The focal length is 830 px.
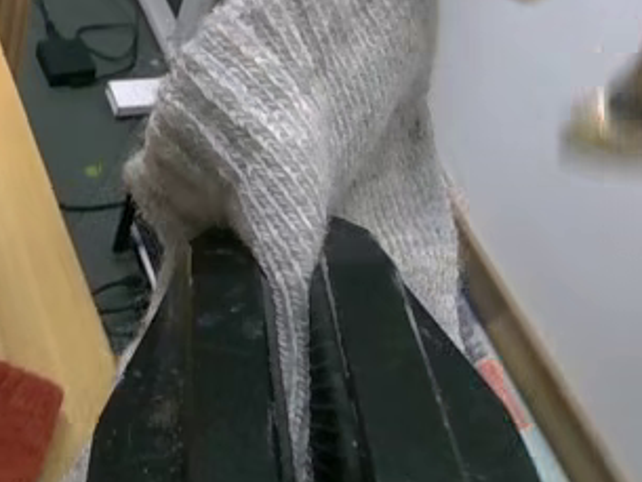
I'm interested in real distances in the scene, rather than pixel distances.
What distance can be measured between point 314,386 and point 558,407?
3.832ft

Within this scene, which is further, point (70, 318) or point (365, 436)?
point (70, 318)

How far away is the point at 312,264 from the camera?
0.258ft

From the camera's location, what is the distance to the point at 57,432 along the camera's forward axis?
248mm

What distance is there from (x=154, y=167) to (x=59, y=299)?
0.685 feet

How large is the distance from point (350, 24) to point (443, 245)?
40mm

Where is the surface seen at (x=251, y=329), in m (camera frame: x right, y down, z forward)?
(-0.006, 0.007, 0.071)

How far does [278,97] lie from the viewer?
3.20 inches

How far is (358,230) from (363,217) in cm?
2.1

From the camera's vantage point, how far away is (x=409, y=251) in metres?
0.11

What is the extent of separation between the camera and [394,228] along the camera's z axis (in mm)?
112

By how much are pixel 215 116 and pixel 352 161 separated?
2.2 centimetres

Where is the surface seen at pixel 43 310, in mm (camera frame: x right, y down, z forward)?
(-94, 24, 273)

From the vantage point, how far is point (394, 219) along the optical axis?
0.367 ft

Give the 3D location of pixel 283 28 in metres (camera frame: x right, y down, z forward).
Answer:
(-0.004, -0.022, 0.084)

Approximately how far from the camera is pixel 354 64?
9.2cm

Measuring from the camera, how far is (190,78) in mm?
81

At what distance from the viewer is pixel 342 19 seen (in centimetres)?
8.9
